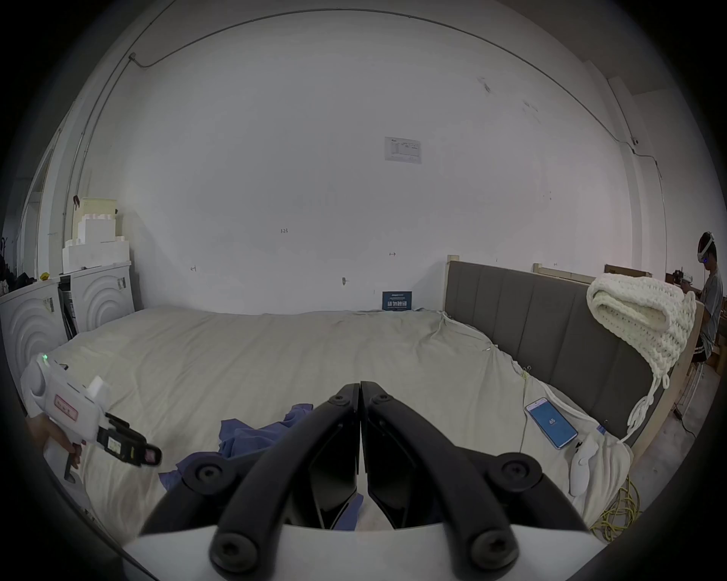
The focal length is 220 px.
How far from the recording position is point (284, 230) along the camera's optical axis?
1.117 metres

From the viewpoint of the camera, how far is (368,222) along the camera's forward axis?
1157 mm

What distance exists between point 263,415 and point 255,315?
0.794 meters

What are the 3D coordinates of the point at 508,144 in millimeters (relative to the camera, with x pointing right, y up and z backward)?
(1069, 1088, -1105)

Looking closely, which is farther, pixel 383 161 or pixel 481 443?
pixel 383 161

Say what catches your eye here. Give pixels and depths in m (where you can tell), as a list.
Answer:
- white knitted blanket (640,318)
- person (711,299)
- phone (551,422)
- shirt (243,432): 0.289 m
- white controller (580,463)

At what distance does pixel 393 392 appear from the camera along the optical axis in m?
0.501

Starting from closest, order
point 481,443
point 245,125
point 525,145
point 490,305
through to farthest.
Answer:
1. point 481,443
2. point 490,305
3. point 245,125
4. point 525,145

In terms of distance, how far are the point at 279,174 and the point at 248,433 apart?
48.02 inches

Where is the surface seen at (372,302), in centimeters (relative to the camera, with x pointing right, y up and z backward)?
(4.8, -6.5, -124.3)

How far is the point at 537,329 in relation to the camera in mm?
492

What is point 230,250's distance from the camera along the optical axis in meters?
1.101

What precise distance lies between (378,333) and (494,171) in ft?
4.357

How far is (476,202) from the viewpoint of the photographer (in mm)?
1185

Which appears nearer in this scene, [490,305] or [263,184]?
[490,305]

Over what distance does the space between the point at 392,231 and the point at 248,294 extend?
3.002ft

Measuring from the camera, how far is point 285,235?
44.20 inches

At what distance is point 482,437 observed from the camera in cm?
32.8
